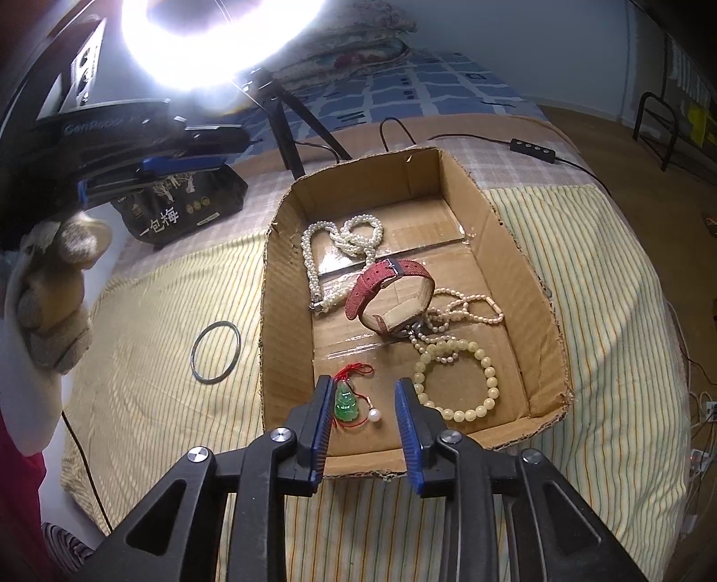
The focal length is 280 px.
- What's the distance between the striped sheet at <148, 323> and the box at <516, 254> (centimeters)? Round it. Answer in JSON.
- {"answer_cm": 45}
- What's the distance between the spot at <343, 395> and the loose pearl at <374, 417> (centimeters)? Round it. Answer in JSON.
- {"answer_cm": 3}
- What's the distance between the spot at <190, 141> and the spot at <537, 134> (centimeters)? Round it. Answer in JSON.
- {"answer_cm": 49}
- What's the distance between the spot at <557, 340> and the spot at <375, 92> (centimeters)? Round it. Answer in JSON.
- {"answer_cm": 78}
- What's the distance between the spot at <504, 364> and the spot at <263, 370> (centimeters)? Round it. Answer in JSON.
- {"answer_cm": 16}
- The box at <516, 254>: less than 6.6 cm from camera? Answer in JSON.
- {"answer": false}
